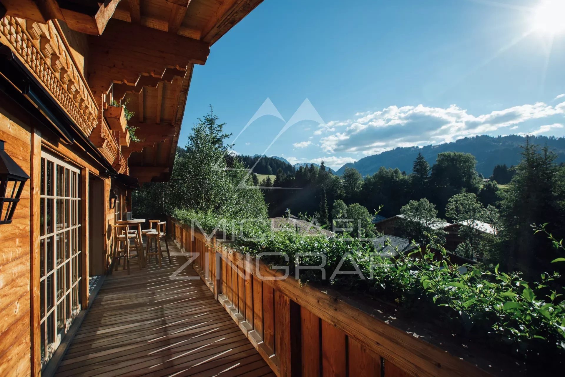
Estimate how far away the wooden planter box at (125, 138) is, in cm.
529.7
